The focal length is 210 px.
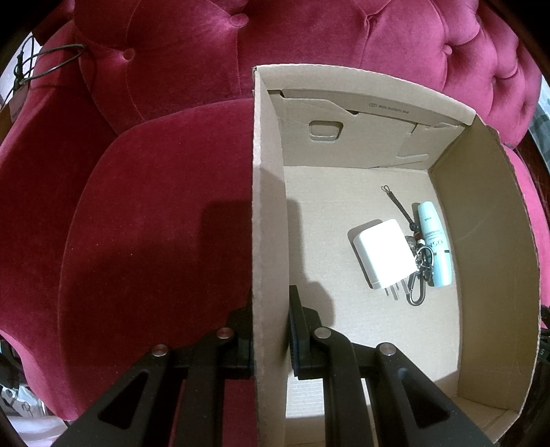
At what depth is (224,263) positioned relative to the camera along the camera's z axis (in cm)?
18.6

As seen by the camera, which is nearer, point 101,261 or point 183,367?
point 183,367

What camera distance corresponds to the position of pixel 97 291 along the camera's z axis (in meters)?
0.179

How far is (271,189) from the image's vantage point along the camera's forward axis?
9.9 centimetres

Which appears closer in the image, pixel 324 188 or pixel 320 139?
pixel 320 139

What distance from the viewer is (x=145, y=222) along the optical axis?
207mm

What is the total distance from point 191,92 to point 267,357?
0.367 meters

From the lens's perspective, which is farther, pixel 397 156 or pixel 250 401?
pixel 397 156

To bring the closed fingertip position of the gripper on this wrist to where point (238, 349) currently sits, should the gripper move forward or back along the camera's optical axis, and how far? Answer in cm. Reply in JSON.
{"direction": "back", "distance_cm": 5.9}

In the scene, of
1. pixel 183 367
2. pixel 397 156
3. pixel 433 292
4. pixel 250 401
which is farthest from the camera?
pixel 397 156

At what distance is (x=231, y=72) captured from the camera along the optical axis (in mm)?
245

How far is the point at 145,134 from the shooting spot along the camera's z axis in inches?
10.76

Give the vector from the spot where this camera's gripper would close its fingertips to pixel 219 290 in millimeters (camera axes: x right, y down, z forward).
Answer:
(-45, 11, 47)

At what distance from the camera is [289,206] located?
20.0 centimetres

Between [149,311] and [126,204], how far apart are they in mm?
138

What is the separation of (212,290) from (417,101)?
0.244 metres

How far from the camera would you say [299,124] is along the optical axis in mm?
162

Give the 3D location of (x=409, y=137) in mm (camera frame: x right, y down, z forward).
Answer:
(139, -100, 161)

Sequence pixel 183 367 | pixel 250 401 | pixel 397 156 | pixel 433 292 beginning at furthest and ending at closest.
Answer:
pixel 397 156
pixel 433 292
pixel 250 401
pixel 183 367

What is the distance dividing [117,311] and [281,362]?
0.191 meters

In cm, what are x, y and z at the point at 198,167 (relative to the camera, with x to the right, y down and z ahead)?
(-8.6, -8.2, 23.0)

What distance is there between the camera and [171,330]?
16.5cm

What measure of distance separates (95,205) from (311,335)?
0.316 m

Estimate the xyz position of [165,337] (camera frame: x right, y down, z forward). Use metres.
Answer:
(-0.098, 0.093, 0.162)

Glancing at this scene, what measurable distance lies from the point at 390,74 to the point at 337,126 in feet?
0.725

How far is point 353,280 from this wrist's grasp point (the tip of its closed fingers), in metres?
0.086

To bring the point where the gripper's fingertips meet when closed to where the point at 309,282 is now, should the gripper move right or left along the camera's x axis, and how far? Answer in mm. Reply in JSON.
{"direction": "right", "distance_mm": 34}
